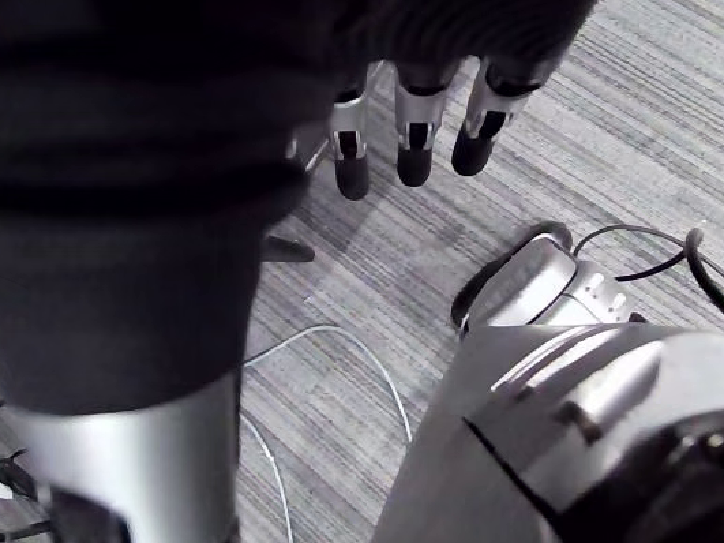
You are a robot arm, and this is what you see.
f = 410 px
Can you tell if the spot at (708,258) is closer to the camera than the spot at (236,427)?
[A] Yes
[B] No
-> B
The spot at (711,491) or the spot at (321,227), farther from camera?
[A] the spot at (321,227)
[B] the spot at (711,491)
-> A
Tell me how far it is between the spot at (691,161) and the spot at (634,135).
[A] 0.127 m
[B] 0.050 m
[C] 0.080 m
[D] 0.032 m
-> C
Find the distance between the spot at (389,291) and the camera.
[A] 0.660 m
[B] 0.410 m
-> A
How far away does the spot at (634,135) sit from the point where this was shot?
[A] 0.570 m
[B] 5.191 m
[C] 1.191 m
[D] 2.486 m
-> A
Not the pixel distance, the real one: how far is the spot at (236,427) from the spot at (389,291)?
[A] 0.579 m
[B] 1.237 m
-> A
Tell me if the spot at (691,161) is nearer to the camera than 1.1 m.
[A] Yes
[B] No
-> A
